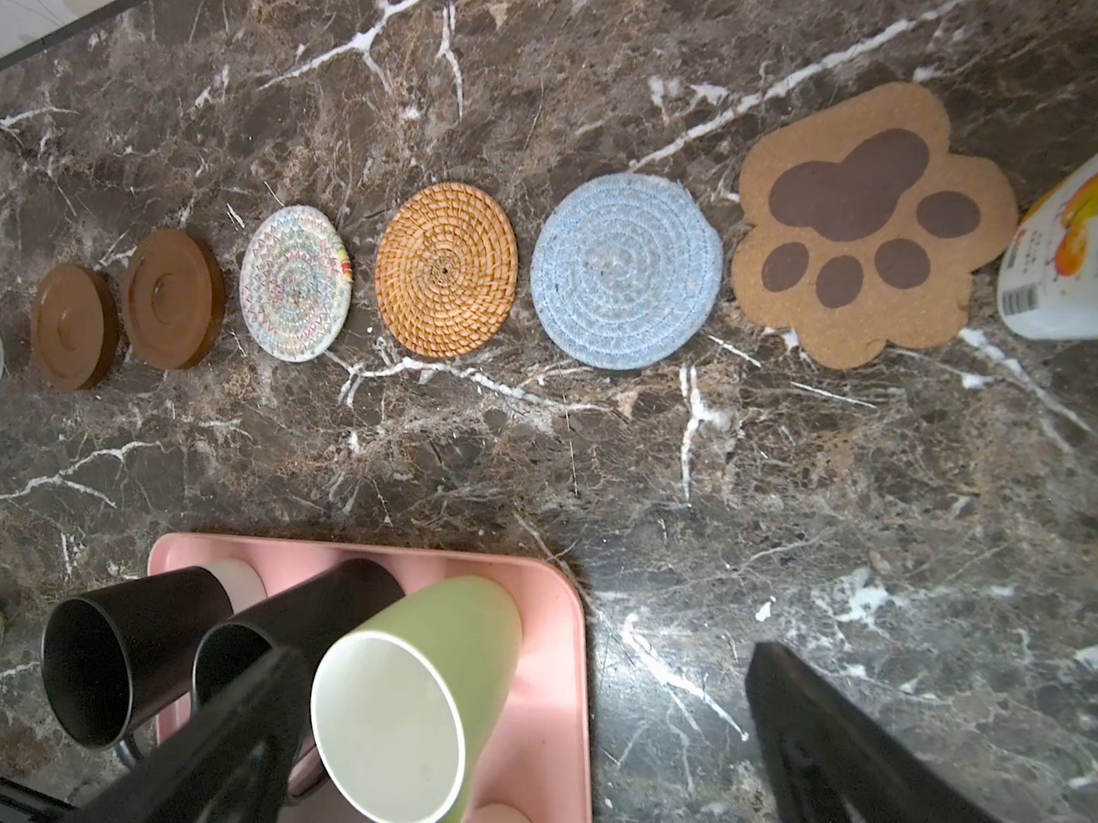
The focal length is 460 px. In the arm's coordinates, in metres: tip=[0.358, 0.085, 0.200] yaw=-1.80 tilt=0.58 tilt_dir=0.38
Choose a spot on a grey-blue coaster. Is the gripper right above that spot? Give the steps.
Grey-blue coaster: at (626, 255)
Spot straight below the gripper: (635, 499)
Offset right in the image ≈ -0.004 m
Offset up in the image ≈ 0.132 m
Image right, in the arm's axes = (cos(yaw), sin(yaw)) = (cos(-1.80), sin(-1.80)) = (-0.227, -0.974)
Image up, in the arm's axes = (-sin(yaw), cos(yaw)) = (0.974, -0.227)
Move = offset right × image right + offset up × image up = -0.004 × (-0.227, -0.974) + 0.132 × (0.974, -0.227) = (0.129, -0.026) m
Target = tip + move = (0.358, 0.085) + (0.129, -0.026) = (0.487, 0.059) m
Length of the move = √(0.129² + (-0.026)²) = 0.132 m
Lined up (within 0.02 m)? 0.132 ≥ 0.02, so no
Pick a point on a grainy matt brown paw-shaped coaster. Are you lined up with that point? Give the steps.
Grainy matt brown paw-shaped coaster: at (878, 215)
Spot straight below the gripper: (635, 499)
Offset right in the image ≈ 0.116 m
Offset up in the image ≈ 0.138 m
Image right, in the arm's axes = (cos(yaw), sin(yaw)) = (cos(-1.80), sin(-1.80)) = (-0.227, -0.974)
Image up, in the arm's axes = (-sin(yaw), cos(yaw)) = (0.974, -0.227)
Move = offset right × image right + offset up × image up = 0.116 × (-0.227, -0.974) + 0.138 × (0.974, -0.227) = (0.108, -0.144) m
Target = tip + move = (0.358, 0.085) + (0.108, -0.144) = (0.466, -0.059) m
Length of the move = √(0.108² + (-0.144)²) = 0.180 m
Lined up (within 0.02 m)? 0.180 ≥ 0.02, so no
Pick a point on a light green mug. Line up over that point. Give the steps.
Light green mug: at (412, 681)
Spot straight below the gripper: (635, 499)
Offset right in the image ≈ -0.116 m
Offset up in the image ≈ -0.093 m
Image right, in the arm's axes = (cos(yaw), sin(yaw)) = (cos(-1.80), sin(-1.80)) = (-0.227, -0.974)
Image up, in the arm's axes = (-sin(yaw), cos(yaw)) = (0.974, -0.227)
Move = offset right × image right + offset up × image up = -0.116 × (-0.227, -0.974) + (-0.093) × (0.974, -0.227) = (-0.064, 0.134) m
Target = tip + move = (0.358, 0.085) + (-0.064, 0.134) = (0.294, 0.219) m
Length of the move = √((-0.064)² + 0.134²) = 0.148 m
Lined up already (within 0.02 m)? 0.148 ≥ 0.02, so no
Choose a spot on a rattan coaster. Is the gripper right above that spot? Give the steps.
Rattan coaster: at (448, 255)
Spot straight below the gripper: (635, 499)
Offset right in the image ≈ -0.119 m
Offset up in the image ≈ 0.144 m
Image right, in the arm's axes = (cos(yaw), sin(yaw)) = (cos(-1.80), sin(-1.80)) = (-0.227, -0.974)
Image up, in the arm's axes = (-sin(yaw), cos(yaw)) = (0.974, -0.227)
Move = offset right × image right + offset up × image up = -0.119 × (-0.227, -0.974) + 0.144 × (0.974, -0.227) = (0.167, 0.083) m
Target = tip + move = (0.358, 0.085) + (0.167, 0.083) = (0.525, 0.168) m
Length of the move = √(0.167² + 0.083²) = 0.186 m
Lined up (within 0.02 m)? 0.186 ≥ 0.02, so no
